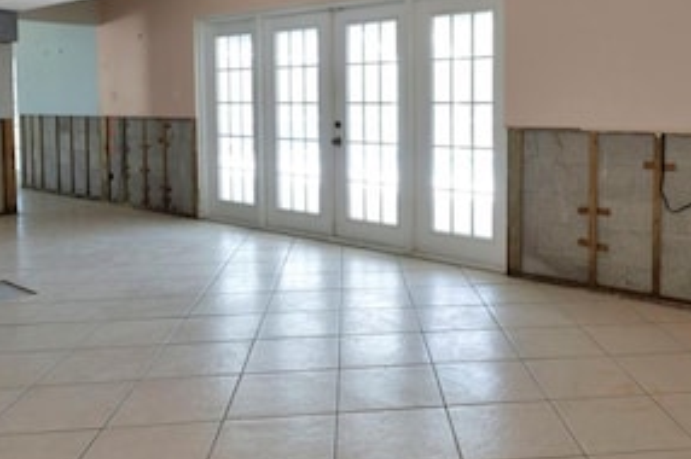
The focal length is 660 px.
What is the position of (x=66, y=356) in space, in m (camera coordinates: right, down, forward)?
(-1.37, 0.61, 3.68)

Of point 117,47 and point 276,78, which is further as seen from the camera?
point 117,47

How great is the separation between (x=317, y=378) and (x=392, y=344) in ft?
1.76

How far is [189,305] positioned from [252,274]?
0.80 m

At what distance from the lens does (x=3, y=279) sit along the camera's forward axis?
210 inches

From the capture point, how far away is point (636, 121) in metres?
3.93

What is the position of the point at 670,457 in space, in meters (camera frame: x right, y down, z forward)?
(1.17, 0.81, 2.32)

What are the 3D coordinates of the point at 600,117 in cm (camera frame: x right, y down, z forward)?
(171, -75, 411)

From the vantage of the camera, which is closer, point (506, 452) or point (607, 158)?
point (506, 452)

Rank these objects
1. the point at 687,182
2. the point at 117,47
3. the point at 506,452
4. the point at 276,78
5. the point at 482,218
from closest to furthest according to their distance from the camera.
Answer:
the point at 506,452, the point at 687,182, the point at 482,218, the point at 276,78, the point at 117,47

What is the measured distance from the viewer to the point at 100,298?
4692 mm

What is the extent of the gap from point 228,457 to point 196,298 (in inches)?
84.1

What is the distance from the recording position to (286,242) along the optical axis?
6.33 m

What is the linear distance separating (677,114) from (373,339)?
2267 millimetres

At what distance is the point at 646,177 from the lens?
393cm

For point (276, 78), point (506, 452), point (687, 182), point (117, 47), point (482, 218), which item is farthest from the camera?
point (117, 47)

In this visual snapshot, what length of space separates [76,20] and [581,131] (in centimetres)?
673

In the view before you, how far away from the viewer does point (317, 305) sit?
14.2 ft

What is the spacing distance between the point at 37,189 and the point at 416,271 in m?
7.34

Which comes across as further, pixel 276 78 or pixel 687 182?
pixel 276 78

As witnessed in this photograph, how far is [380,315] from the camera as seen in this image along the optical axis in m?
4.07

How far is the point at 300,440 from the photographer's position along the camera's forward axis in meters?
2.65

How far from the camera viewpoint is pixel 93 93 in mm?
8831
